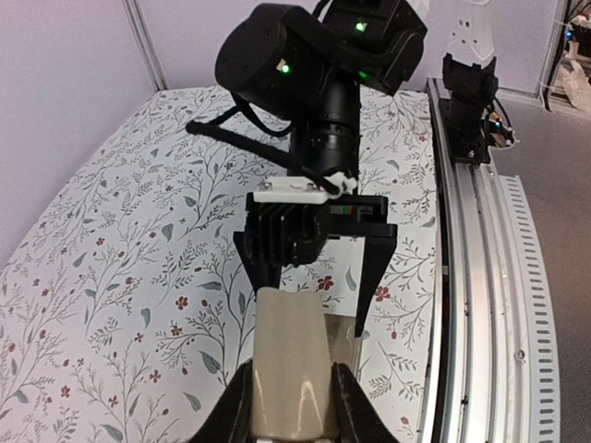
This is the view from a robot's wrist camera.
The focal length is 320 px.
* **the spot at <232, 122> depth value:** 60 centimeters
* **the spot at <351, 143> depth value:** 23 centimeters
* **the spot at <181, 389> depth value:** 28 centimeters
* **the spot at <38, 72> depth value:** 45 centimeters
